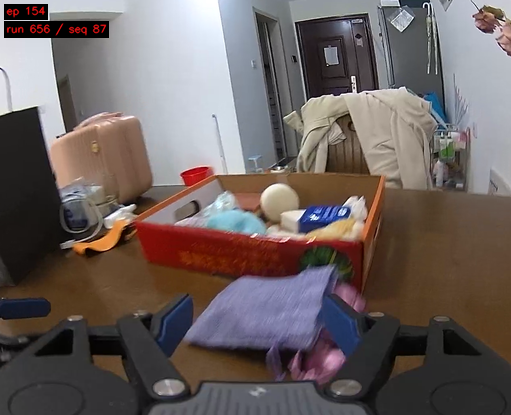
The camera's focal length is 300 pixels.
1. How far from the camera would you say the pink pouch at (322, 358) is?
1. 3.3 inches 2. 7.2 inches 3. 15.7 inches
2. 7.2 inches
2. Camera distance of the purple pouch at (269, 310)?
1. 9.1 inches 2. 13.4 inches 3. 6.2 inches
1. 9.1 inches
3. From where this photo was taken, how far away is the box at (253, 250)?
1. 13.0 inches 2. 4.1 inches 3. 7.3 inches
1. 13.0 inches
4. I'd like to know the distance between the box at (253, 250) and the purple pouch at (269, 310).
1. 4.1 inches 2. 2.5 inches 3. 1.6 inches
1. 4.1 inches
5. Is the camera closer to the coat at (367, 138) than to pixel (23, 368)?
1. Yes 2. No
2. No
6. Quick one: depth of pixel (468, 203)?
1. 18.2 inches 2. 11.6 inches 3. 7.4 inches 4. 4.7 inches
1. 18.2 inches
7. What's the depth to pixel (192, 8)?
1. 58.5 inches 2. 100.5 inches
2. 100.5 inches
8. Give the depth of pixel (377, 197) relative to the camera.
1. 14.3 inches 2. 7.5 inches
1. 14.3 inches
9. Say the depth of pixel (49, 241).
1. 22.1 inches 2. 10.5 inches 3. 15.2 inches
1. 22.1 inches
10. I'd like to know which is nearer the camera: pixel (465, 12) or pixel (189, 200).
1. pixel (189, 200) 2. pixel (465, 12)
1. pixel (189, 200)
